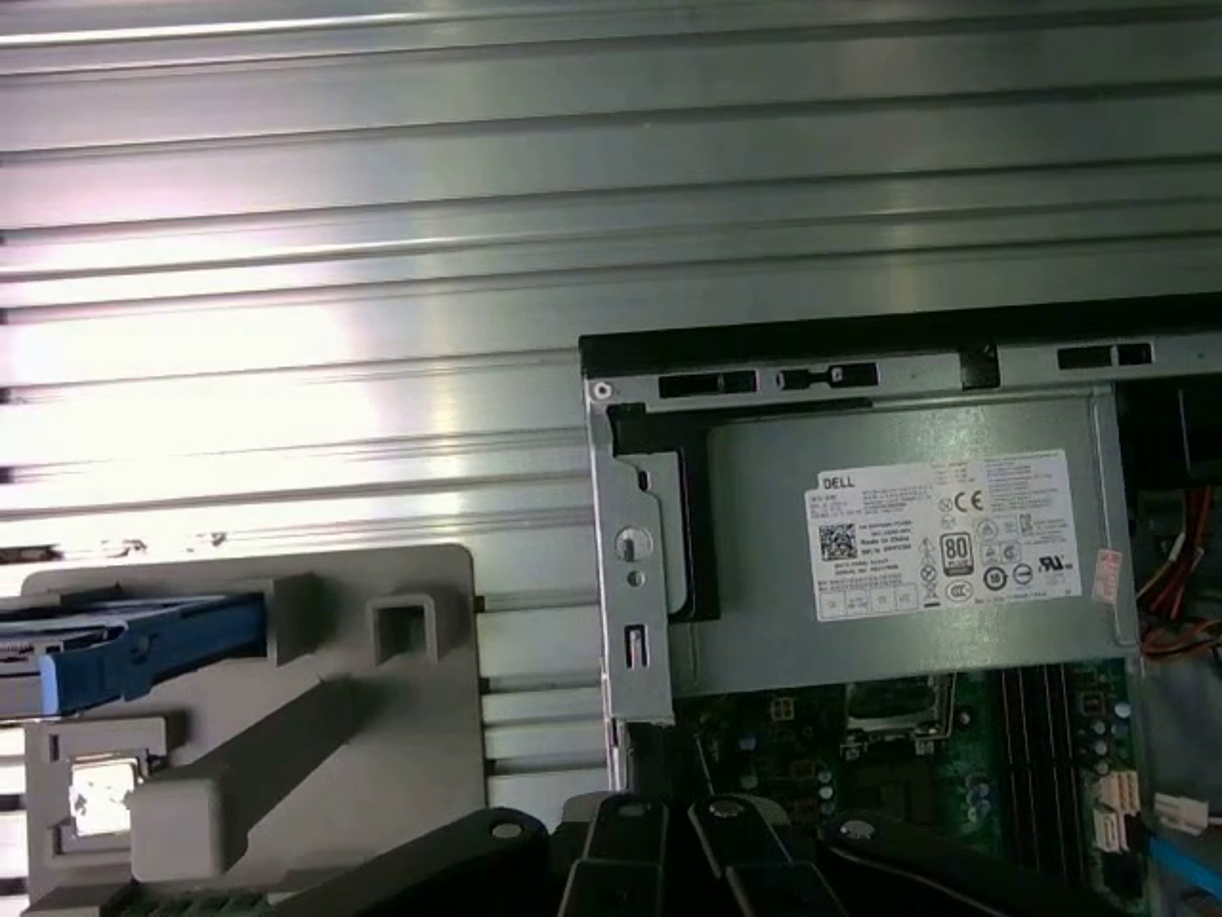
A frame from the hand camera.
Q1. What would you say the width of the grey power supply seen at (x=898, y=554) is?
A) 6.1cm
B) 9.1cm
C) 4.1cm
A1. B

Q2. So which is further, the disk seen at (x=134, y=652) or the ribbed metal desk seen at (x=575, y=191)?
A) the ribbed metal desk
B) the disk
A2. A

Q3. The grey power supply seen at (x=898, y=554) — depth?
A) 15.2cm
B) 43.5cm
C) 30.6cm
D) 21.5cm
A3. D

